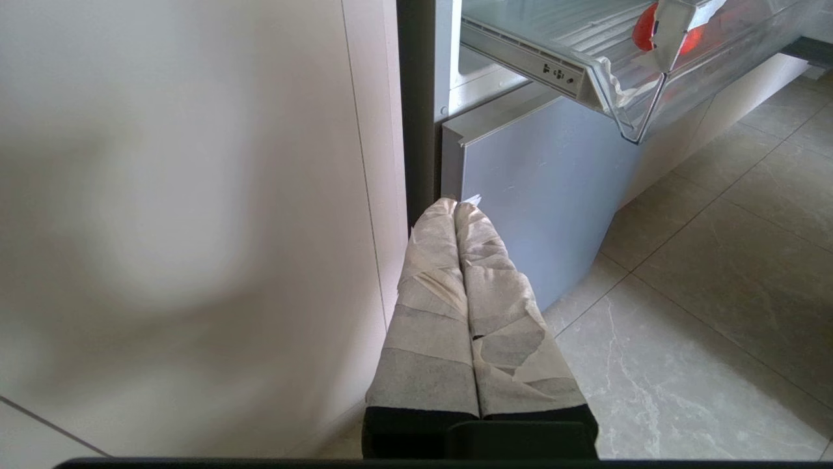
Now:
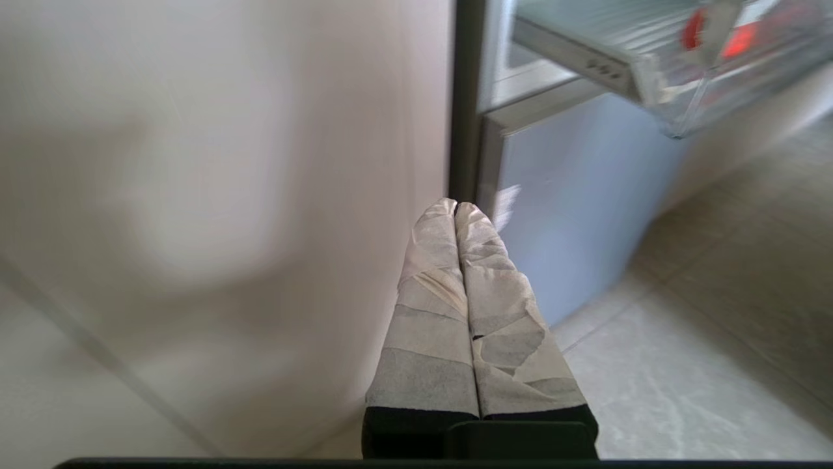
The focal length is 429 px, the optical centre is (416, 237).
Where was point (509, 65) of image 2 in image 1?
[462, 71]
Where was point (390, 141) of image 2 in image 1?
[342, 158]
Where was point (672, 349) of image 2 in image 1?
[644, 339]
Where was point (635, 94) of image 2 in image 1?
[592, 99]
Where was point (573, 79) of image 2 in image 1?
[527, 82]
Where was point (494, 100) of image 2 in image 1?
[451, 108]
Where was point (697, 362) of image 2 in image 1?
[669, 350]
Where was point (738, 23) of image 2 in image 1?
[691, 26]
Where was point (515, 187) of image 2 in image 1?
[476, 197]
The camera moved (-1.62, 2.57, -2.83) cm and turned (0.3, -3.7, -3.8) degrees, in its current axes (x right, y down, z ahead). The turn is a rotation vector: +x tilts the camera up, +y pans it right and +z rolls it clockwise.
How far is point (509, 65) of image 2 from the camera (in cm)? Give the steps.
In image 1: (462, 71)
Lens distortion: small
Without the rotation = (462, 71) rotated by (-0.3, 3.7, 3.8) degrees = (501, 76)
Disparity in y = 76 - 65 = 11 px
Pixels from centre = 76 - 237 = -161 px
Depth = (focal length × move down - pixels from centre × move ahead) / disparity = (429 × 2.57 - (-161) × (-2.83)) / 11 = (1102.53 - 455.63) / 11 = 646.9 / 11 = 58.8 cm
